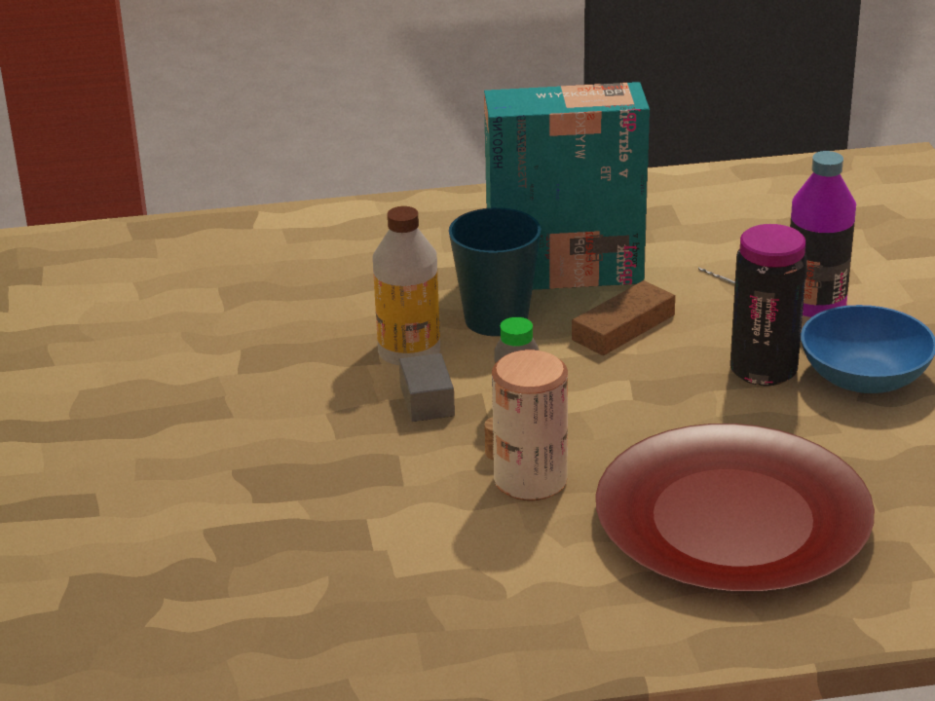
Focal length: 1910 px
depth check: pixel (756, 217) beyond the block located at (427, 387)? Reply YES or NO. -> YES
How far from the camera would you say the bottle located at (825, 233) is? -> Approximately 189 cm
How far is it from the bottle located at (825, 233) over to the box located at (574, 177)? -> Approximately 26 cm
So how far is the block located at (427, 387) from the bowl located at (868, 348)? -> Approximately 44 cm
I need the actual distance from pixel (230, 49) to pixel (601, 501), not the on-screen one. -> Approximately 315 cm
